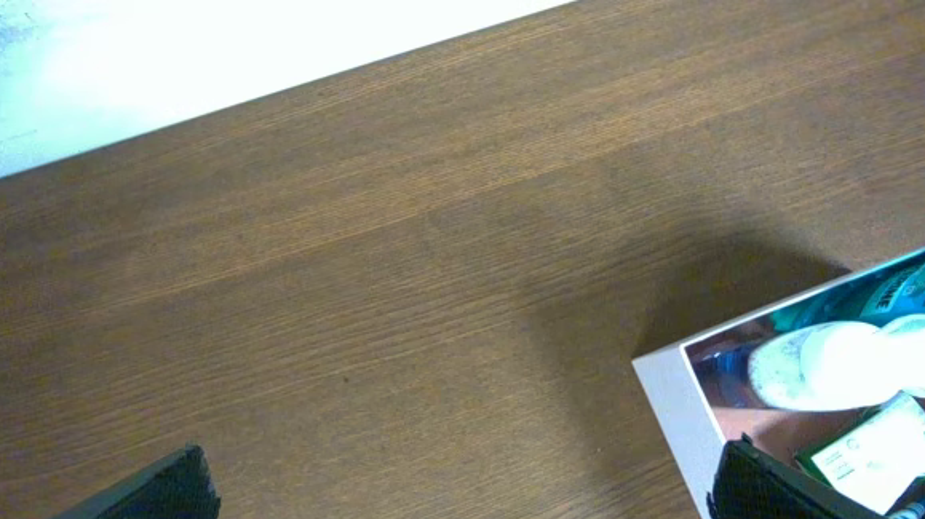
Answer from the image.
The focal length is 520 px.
**Question:** my fingertips and the box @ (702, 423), less than 20 cm apart?
**Answer:** nope

